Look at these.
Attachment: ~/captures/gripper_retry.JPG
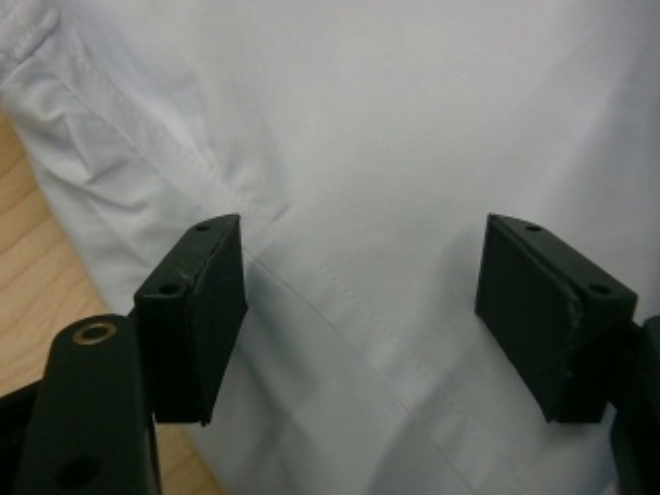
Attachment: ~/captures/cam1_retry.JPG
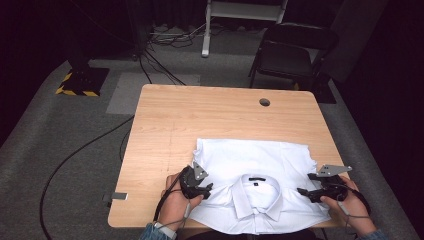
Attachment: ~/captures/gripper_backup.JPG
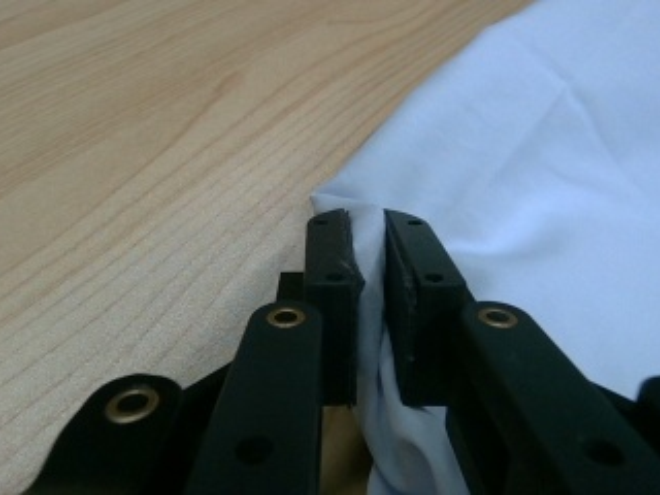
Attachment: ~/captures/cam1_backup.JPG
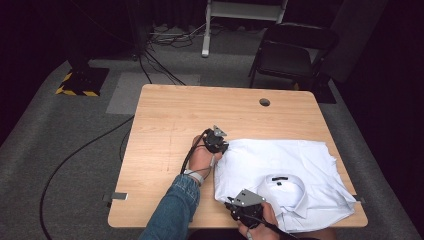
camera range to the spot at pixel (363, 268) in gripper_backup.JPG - 94 millimeters.
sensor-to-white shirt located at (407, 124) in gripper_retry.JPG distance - 111 millimeters.
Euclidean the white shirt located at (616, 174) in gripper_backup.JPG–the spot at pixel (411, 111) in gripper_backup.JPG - 67 millimeters.
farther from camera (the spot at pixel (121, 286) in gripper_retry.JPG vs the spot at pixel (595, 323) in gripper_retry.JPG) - The spot at pixel (121, 286) in gripper_retry.JPG.
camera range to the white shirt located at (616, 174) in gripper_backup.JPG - 132 millimeters.
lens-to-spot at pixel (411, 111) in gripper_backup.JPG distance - 117 millimeters.
